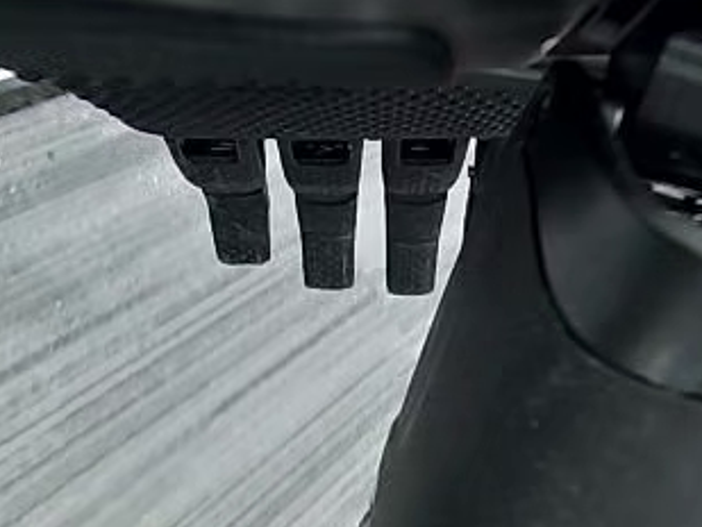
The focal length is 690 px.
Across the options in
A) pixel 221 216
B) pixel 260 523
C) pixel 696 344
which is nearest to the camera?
pixel 696 344

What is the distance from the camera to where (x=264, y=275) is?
30.19 inches

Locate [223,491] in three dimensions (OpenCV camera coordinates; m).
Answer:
(-0.123, 0.223, 0.683)

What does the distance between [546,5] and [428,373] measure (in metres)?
0.037

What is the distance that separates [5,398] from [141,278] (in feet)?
0.522

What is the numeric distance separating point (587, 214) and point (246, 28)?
31mm

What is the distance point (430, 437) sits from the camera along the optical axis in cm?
6.9

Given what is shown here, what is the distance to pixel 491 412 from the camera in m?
0.062

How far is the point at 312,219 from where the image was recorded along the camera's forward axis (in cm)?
16.8

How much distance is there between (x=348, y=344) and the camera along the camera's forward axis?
0.804m

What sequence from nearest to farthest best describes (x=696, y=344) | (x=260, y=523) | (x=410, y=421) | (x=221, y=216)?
1. (x=696, y=344)
2. (x=410, y=421)
3. (x=221, y=216)
4. (x=260, y=523)

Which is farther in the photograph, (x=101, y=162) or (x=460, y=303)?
(x=101, y=162)

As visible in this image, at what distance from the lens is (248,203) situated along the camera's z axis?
151 millimetres

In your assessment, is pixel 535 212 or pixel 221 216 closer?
pixel 535 212

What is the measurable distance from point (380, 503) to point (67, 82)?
0.061 meters

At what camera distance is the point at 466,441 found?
6.4 centimetres

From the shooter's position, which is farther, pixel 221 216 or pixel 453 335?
pixel 221 216

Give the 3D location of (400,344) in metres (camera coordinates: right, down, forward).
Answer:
(0.063, 0.100, 0.846)

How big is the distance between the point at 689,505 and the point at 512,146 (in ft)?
0.112

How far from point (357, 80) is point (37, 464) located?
2.069ft

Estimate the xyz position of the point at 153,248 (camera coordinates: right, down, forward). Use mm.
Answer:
(-197, -15, 705)

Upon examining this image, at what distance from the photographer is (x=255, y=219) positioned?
156 millimetres

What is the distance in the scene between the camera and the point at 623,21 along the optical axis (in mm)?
55
